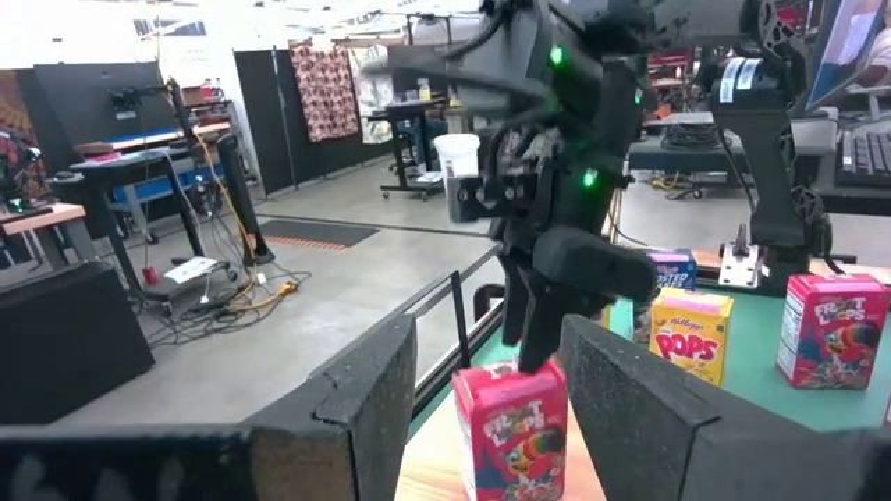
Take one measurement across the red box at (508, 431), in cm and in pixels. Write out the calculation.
True span ~ 7.4 cm
Edges: (462, 431), (565, 431)
Apparent span = 565 - 462 = 103 px
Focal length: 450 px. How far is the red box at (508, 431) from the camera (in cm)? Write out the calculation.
Depth = focal length * true span / apparent span = 450 * 7.4 / 103 = 32.3 cm
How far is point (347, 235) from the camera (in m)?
3.839
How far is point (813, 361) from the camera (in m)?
0.481
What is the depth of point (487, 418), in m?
0.294
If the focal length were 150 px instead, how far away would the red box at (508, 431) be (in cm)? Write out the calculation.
Depth = focal length * true span / apparent span = 150 * 7.4 / 103 = 10.8 cm
